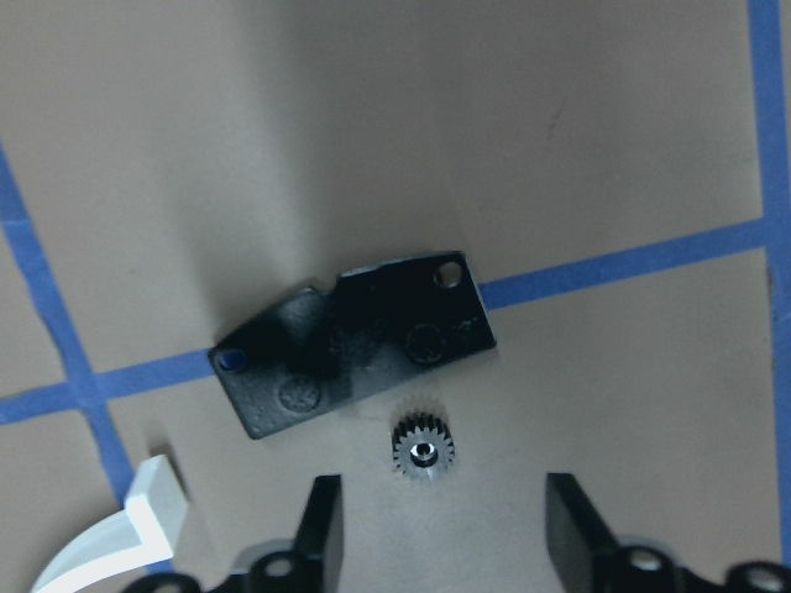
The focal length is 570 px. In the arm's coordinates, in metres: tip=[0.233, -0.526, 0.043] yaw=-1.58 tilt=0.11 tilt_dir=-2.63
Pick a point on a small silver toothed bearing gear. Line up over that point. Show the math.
Small silver toothed bearing gear: pixel (424, 450)
Spot straight below the gripper: (429, 444)
Error right in the picture ≈ -0.001 m
Error up in the picture ≈ -0.004 m
Picture right, in the arm's axes = (cos(yaw), sin(yaw)) = (cos(-1.58), sin(-1.58)) = (-0.009, -1.000)
Picture up, in the arm's axes = (-sin(yaw), cos(yaw)) = (1.000, -0.009)
Move = error right · picture right + error up · picture up = -0.001 · (-0.009, -1.000) + (-0.004) · (1.000, -0.009) = (-0.004, 0.001) m
Goal = tip + move = (0.233, -0.526) + (-0.004, 0.001) = (0.229, -0.525) m
Length of the move = √((-0.004)² + 0.001²) = 0.004 m
Lined up to begin with (within 0.02 m)? 0.004 < 0.02, so yes
